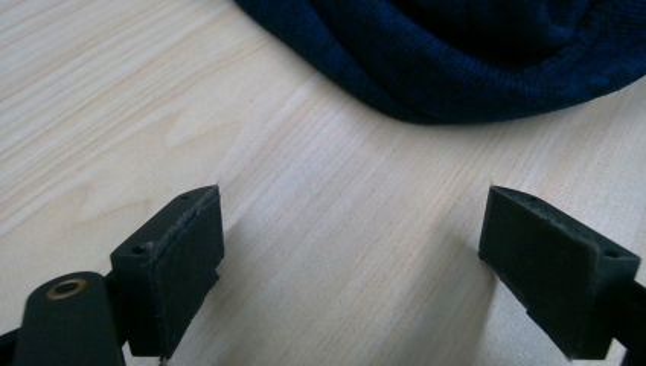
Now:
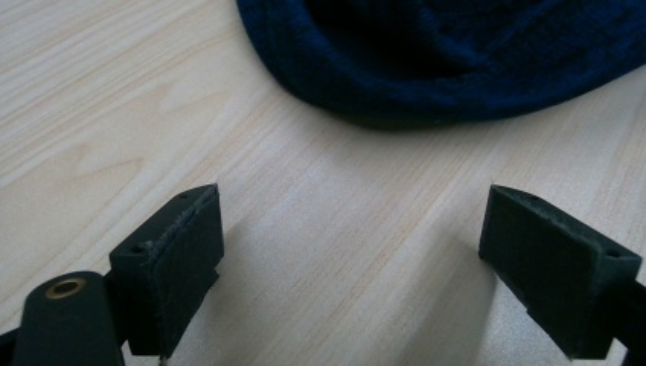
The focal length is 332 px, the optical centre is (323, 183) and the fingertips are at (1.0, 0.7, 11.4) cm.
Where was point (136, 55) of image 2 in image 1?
[139, 82]
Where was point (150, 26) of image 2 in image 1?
[152, 49]
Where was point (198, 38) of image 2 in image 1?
[204, 62]
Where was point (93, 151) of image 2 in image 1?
[97, 192]
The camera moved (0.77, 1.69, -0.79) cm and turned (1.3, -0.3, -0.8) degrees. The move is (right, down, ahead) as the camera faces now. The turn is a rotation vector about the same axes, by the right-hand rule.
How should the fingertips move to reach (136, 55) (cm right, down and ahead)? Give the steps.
Match in image 1: (139, 82)
Lens distortion: small
Without the rotation = (139, 82) rotated by (-1.3, 0.3, 0.8) degrees = (144, 88)
Disparity in y = 88 - 55 = 33 px
Pixels from centre = 88 - 183 = -95 px
Depth = (focal length × move down - pixels from centre × move ahead) / disparity = (332 × 1.69 - (-95) × (-0.79)) / 33 = (561.08 - 75.05) / 33 = 486.03 / 33 = 14.7 cm
Right of the camera = (x - centre x) × depth / focal length = (136 - 323) × 14.7 / 332 = -8.3 cm
Down from the camera = (y - centre y) × depth / focal length = (55 - 183) × 14.7 / 332 = -5.7 cm
From the fingertips = (right, down, depth) - fingertips = (-8.3, -5.7, 14.7) - (1.0, 0.7, 11.4) = (-9.3, -6.4, 3.3) cm
Between the fingers? no
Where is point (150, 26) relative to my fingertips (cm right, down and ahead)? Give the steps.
Match in image 1: (152, 49)
Lens distortion: small
Without the rotation = (152, 49) rotated by (-1.3, 0.3, 0.8) degrees = (158, 56)
Disparity in y = 56 - 26 = 30 px
Pixels from centre = 56 - 183 = -127 px
Depth = (focal length × move down - pixels from centre × move ahead) / disparity = (332 × 1.69 - (-127) × (-0.79)) / 30 = (561.08 - 100.33) / 30 = 460.75 / 30 = 15.4 cm
Right of the camera = (x - centre x) × depth / focal length = (150 - 323) × 15.4 / 332 = -8.0 cm
Down from the camera = (y - centre y) × depth / focal length = (26 - 183) × 15.4 / 332 = -7.3 cm
From the fingertips = (right, down, depth) - fingertips = (-8.0, -7.3, 15.4) - (1.0, 0.7, 11.4) = (-9.0, -8.0, 4.0) cm
Between the fingers? no
